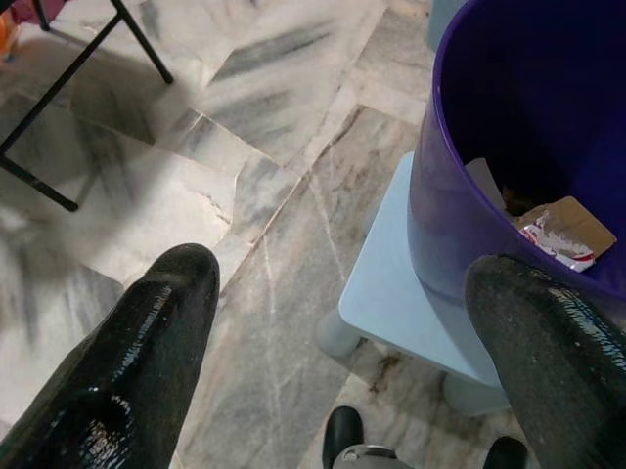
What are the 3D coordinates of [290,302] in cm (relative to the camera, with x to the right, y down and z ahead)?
(-4.9, 14.1, 78.5)

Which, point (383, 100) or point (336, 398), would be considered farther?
point (383, 100)

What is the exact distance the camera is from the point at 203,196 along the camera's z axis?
88.1 cm

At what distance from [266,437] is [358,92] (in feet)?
2.593

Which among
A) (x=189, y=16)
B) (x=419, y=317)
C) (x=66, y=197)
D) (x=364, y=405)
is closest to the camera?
(x=419, y=317)

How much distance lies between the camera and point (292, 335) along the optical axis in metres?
0.760

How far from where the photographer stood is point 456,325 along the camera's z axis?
50.8 centimetres

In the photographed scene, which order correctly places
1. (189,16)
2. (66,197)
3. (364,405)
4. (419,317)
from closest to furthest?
(419,317)
(364,405)
(66,197)
(189,16)

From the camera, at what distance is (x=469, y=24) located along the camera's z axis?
0.293 m

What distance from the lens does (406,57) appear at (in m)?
1.025

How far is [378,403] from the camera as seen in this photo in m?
0.714

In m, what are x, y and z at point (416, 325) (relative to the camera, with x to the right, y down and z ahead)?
(0.129, 0.122, 0.508)

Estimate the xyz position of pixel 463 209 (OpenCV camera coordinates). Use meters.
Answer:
(0.092, -0.014, 0.248)

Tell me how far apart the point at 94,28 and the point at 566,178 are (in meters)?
1.194

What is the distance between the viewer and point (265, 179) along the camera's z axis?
897 mm

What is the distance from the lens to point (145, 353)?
0.202 ft

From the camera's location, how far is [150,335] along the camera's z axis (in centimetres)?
6.3

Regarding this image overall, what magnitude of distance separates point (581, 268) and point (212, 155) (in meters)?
0.753

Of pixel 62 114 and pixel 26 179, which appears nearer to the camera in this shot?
pixel 26 179

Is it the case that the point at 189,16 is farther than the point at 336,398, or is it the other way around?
the point at 189,16

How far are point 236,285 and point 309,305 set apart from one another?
154 millimetres

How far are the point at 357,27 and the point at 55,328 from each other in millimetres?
1012

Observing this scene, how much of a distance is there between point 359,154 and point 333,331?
1.406ft
